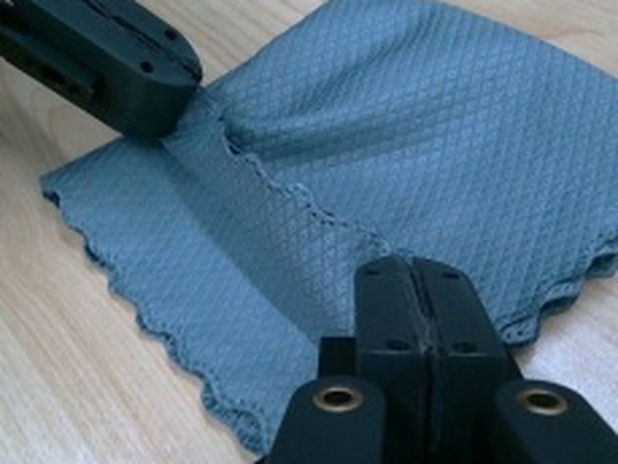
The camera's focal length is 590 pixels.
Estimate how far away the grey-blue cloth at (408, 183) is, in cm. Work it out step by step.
Actual size ≈ 11.7 cm
Edge pixels: (161, 338), (594, 68)
Apparent size = √((594 - 161)² + (338 - 68)²) = 510 px
Depth = focal length · actual size / apparent size = 590 · 11.7 / 510 = 13.5 cm
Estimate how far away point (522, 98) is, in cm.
13.8
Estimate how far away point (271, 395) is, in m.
0.104
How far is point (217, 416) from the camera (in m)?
0.110
